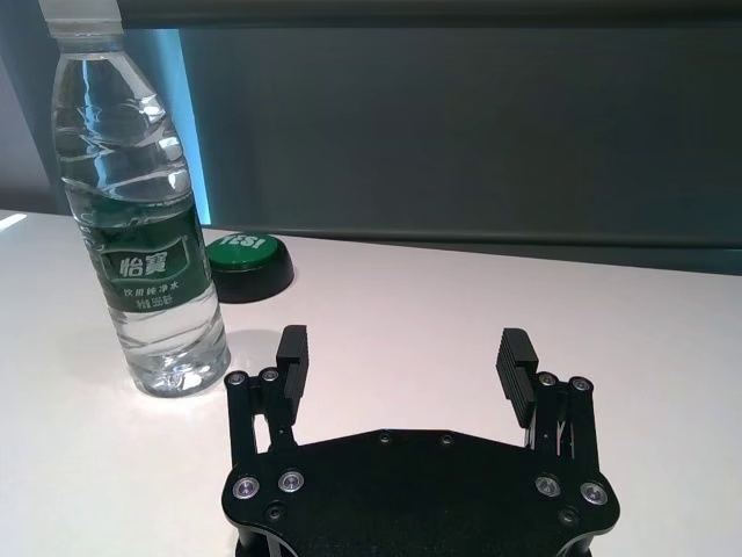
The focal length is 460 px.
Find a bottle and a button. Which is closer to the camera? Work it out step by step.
Bottle: at (139, 231), depth ≈ 24.0 cm
Button: at (244, 261), depth ≈ 38.9 cm
Depths: 24.0 < 38.9
Closer to the camera: bottle
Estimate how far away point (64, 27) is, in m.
0.206
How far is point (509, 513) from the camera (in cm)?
9.6
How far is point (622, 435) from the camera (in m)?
0.270
